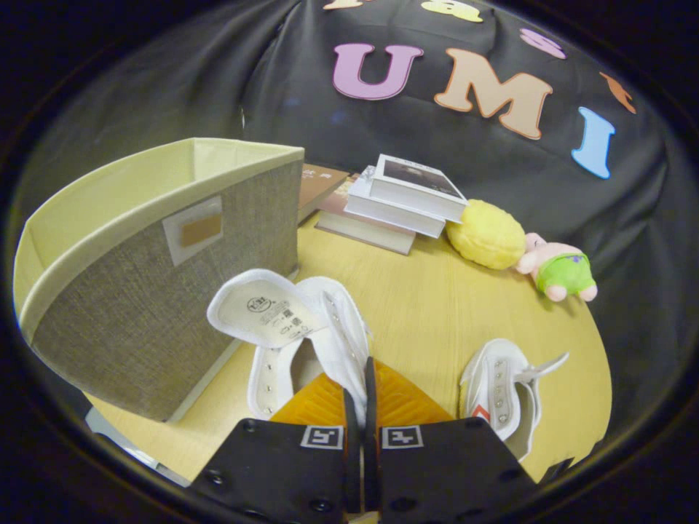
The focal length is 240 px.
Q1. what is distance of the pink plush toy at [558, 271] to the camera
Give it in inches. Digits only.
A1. 12.7

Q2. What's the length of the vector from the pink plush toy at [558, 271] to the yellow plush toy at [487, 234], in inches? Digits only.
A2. 6.9

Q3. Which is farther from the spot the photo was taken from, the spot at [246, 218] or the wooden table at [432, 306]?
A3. wooden table at [432, 306]

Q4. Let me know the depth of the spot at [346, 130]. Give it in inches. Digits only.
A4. 29.6

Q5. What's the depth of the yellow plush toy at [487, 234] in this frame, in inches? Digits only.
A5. 14.4

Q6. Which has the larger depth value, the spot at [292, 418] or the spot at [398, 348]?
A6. spot at [398, 348]

